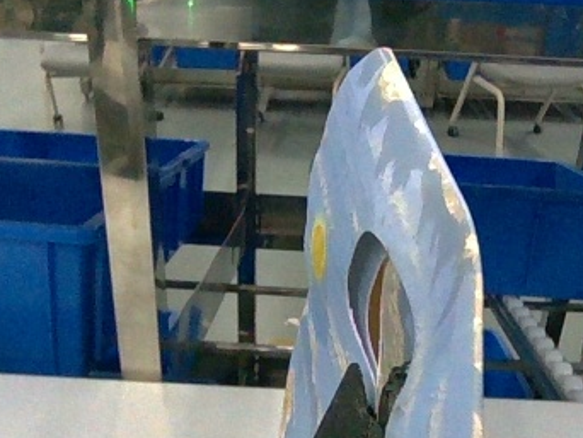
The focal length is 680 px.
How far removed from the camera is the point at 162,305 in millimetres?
613

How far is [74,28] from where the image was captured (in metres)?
0.503

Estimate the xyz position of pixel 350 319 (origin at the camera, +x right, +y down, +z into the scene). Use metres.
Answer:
(0.010, 0.017, 0.117)

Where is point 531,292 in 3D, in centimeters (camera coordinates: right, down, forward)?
(36.5, 11.2, 103.4)

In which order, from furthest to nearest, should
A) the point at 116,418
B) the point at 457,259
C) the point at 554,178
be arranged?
the point at 554,178 > the point at 116,418 > the point at 457,259

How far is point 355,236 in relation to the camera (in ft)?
0.374

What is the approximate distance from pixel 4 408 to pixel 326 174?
21.56 inches

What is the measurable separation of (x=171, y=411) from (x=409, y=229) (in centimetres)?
54.1

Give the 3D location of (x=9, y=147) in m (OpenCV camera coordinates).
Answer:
(-0.530, -0.134, 1.310)

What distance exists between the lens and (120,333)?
60.8 centimetres

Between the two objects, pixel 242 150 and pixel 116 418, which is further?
pixel 242 150

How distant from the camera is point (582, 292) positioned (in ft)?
3.381

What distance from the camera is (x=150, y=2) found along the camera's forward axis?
48.3 centimetres

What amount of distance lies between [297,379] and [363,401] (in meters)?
0.073

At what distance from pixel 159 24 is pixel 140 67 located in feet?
0.128

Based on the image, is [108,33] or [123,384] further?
[123,384]

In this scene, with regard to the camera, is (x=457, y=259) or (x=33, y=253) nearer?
(x=457, y=259)

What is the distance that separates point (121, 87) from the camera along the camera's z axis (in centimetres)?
51.7

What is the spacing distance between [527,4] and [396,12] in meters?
0.088

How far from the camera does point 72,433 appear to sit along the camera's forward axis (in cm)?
56.9

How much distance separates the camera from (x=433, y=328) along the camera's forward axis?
0.081 metres

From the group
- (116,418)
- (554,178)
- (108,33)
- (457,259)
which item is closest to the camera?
(457,259)

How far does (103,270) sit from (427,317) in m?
0.662
